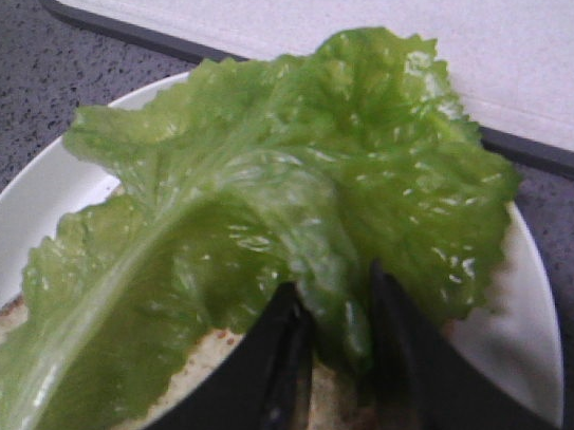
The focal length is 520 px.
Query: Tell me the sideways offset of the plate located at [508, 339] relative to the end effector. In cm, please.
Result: Should be 4.5 cm to the right.
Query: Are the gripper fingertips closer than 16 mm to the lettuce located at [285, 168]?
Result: no
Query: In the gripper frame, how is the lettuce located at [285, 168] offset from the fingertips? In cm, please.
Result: It's 1.3 cm to the left, 3.1 cm up and 1.5 cm forward.
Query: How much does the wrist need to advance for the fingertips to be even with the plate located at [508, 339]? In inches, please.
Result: I'd say 0.7 in.
